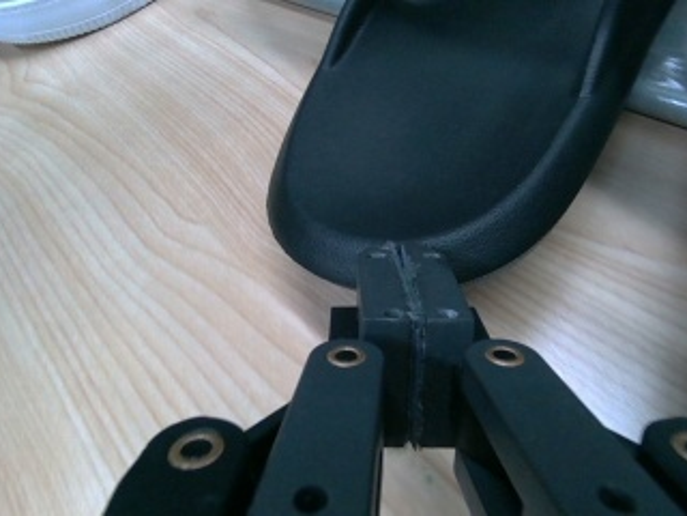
3D dist point (484, 117) to point (610, 179): 2.0 inches
deeper object, point (125, 228) vs point (211, 74): Point (211, 74)
camera depth of point (451, 84): 6.0 inches
point (484, 117) camera depth: 5.3 inches
distance camera to point (546, 293): 5.4 inches
